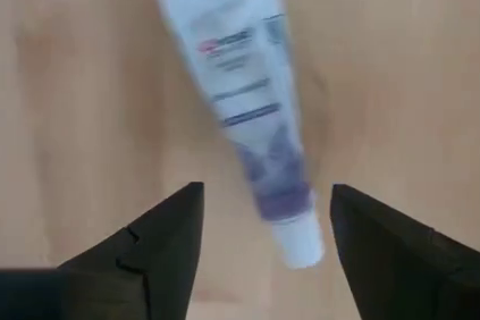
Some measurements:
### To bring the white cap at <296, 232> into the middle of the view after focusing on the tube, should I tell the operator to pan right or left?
right

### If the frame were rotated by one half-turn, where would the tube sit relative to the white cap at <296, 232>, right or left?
right

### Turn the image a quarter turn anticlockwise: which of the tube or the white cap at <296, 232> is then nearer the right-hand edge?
the white cap

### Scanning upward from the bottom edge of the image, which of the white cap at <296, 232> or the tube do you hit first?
the white cap

